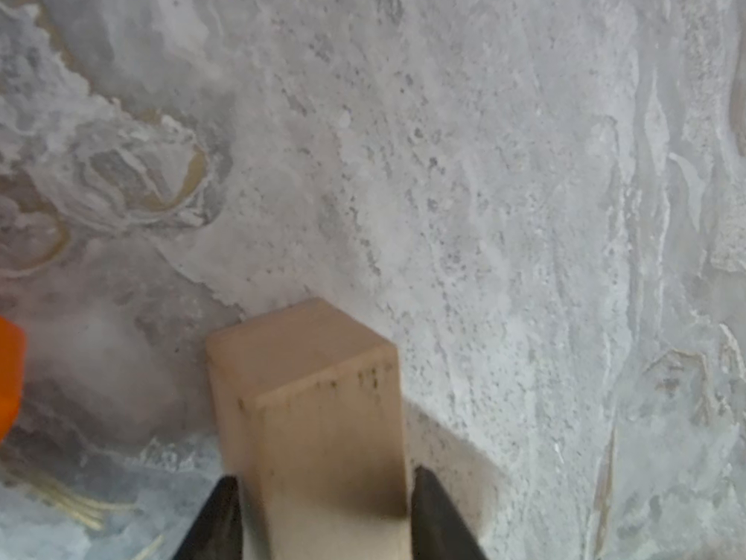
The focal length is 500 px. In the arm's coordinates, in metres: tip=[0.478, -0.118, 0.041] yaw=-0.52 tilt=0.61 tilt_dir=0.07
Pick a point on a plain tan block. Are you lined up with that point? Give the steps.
Plain tan block: pixel (313, 433)
Where the gripper would land if lowered vertically: (326, 491)
Error right in the picture ≈ -0.006 m
Error up in the picture ≈ 0.016 m
Picture right, in the arm's axes = (cos(yaw), sin(yaw)) = (cos(-0.52), sin(-0.52)) = (0.868, -0.497)
Picture up, in the arm's axes = (-sin(yaw), cos(yaw)) = (0.497, 0.868)
Move = error right * picture right + error up * picture up = -0.006 * (0.868, -0.497) + 0.016 * (0.497, 0.868) = (0.003, 0.017) m
New position = tip + move = (0.478, -0.118) + (0.003, 0.017) = (0.481, -0.101) m
Length of the move = sqrt(0.003^2 + 0.017^2) = 0.017 m
Lined up (within 0.02 m)? 0.017 < 0.02, so yes
